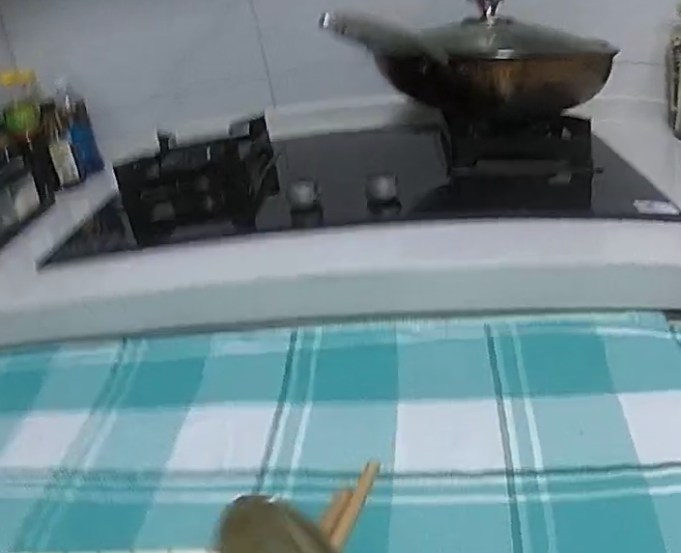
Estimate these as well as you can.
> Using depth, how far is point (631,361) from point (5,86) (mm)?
1109 millimeters
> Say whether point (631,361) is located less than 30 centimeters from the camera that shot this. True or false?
False
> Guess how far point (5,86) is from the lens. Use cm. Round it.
98 centimeters
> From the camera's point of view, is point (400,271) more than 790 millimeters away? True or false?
False
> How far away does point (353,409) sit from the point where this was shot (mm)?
450 millimeters
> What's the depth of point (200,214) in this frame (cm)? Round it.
72 centimeters
